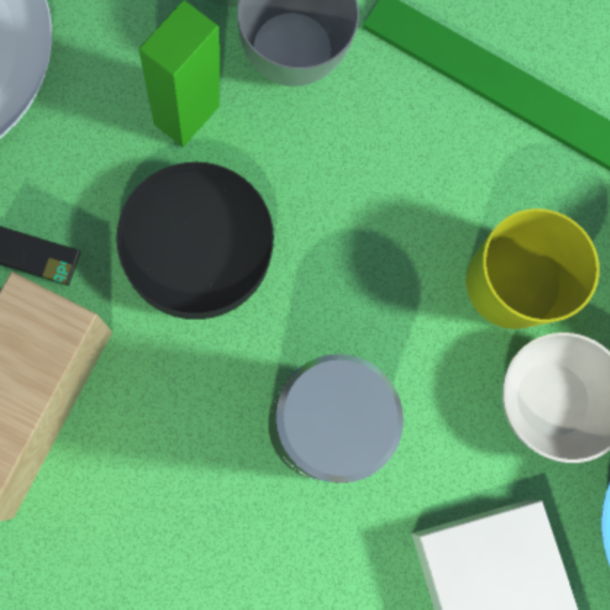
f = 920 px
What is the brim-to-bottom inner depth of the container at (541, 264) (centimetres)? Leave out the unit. 5.8
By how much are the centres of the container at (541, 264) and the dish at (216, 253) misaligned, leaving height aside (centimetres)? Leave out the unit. 22.9
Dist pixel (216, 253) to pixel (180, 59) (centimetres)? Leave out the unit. 15.7
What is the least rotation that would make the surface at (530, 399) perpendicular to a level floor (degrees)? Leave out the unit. 90
